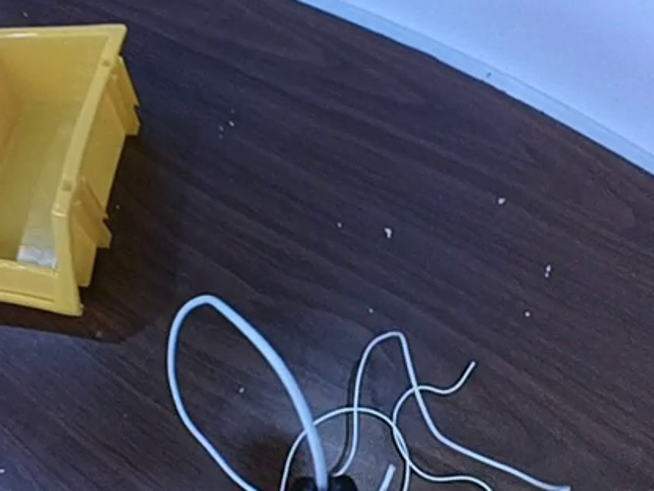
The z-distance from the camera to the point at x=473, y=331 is 0.323 m.
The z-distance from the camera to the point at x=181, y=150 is 0.363 m.
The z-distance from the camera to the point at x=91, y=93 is 0.287 m.
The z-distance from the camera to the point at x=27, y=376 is 0.292 m.
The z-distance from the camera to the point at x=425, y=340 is 0.319 m.
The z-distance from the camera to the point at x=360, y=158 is 0.368 m.
